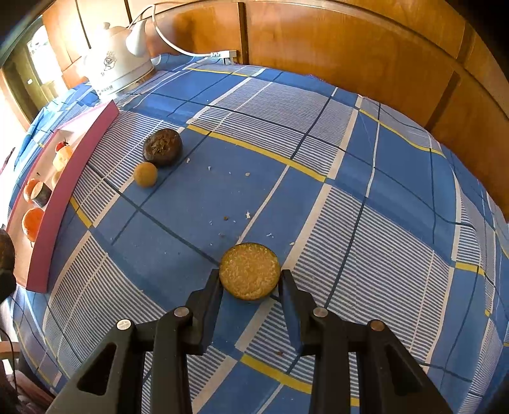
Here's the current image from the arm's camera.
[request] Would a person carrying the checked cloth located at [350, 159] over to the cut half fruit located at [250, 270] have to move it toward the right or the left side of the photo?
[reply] Left.
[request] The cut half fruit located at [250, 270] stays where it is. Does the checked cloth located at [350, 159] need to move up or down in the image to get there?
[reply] Down.
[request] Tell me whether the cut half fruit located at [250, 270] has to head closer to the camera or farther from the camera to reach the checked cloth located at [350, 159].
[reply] Farther.
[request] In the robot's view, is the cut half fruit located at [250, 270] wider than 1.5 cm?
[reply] Yes.
